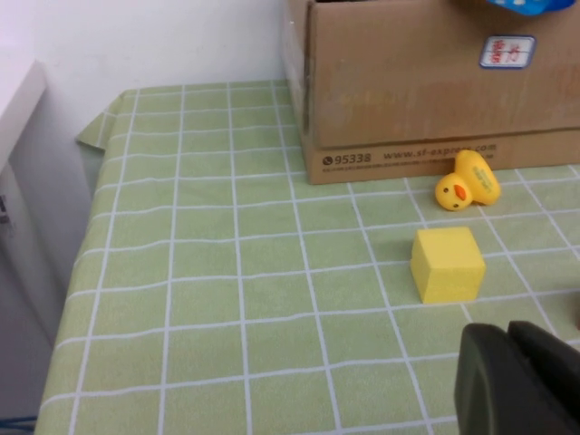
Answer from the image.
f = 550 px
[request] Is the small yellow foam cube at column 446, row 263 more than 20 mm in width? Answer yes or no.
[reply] yes
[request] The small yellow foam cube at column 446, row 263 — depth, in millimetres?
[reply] 351 mm
